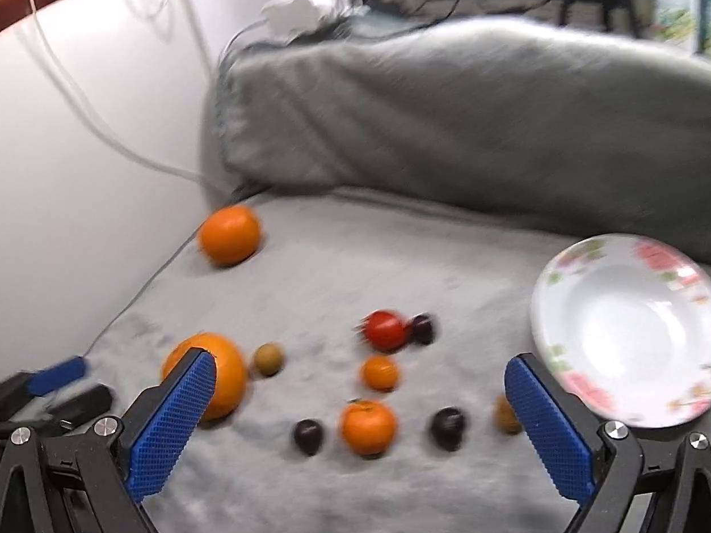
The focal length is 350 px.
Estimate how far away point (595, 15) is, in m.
0.60
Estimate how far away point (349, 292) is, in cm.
32.4
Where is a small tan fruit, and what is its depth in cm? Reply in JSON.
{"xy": [504, 417], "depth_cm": 19.0}
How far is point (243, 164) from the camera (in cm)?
44.2
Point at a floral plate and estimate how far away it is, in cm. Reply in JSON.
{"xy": [631, 325], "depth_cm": 21.6}
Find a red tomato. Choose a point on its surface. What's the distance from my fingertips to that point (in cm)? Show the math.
Where the fingertips would meet: at (360, 350), depth ≈ 12.9 cm
Red tomato: at (385, 330), depth ≈ 25.7 cm
Ahead = object depth - fingertip depth = 25.7 - 12.9 = 12.8 cm
Right of the fingertips ≈ 1.9 cm
Down from the fingertips ≈ 2.0 cm
Total distance = sqrt(ahead^2 + right^2 + down^2) = sqrt(12.8^2 + 1.9^2 + 2.0^2) = 13.1 cm
